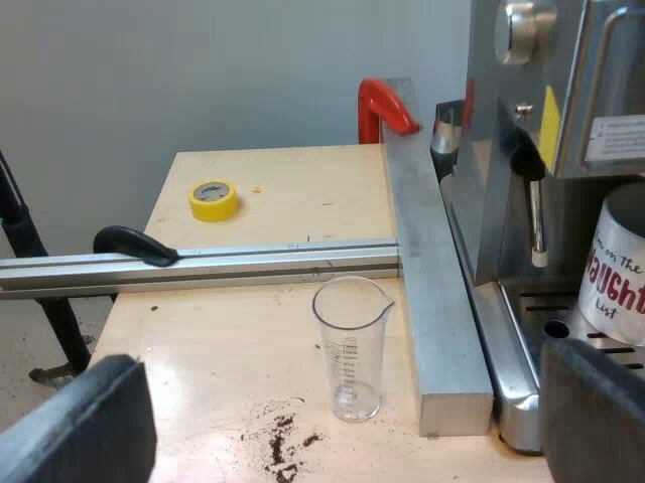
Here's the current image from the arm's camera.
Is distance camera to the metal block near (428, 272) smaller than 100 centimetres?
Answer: Yes.
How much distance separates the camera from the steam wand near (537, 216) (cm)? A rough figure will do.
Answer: The estimated depth of the steam wand near (537, 216) from the camera is 47 centimetres.
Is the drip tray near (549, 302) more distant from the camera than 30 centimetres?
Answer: Yes.
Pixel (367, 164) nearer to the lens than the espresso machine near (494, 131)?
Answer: No.
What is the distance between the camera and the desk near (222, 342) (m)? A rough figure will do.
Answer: The estimated depth of the desk near (222, 342) from the camera is 0.55 metres.
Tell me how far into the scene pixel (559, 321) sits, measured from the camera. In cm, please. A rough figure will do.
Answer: From where the picture was taken, pixel (559, 321) is about 48 centimetres away.
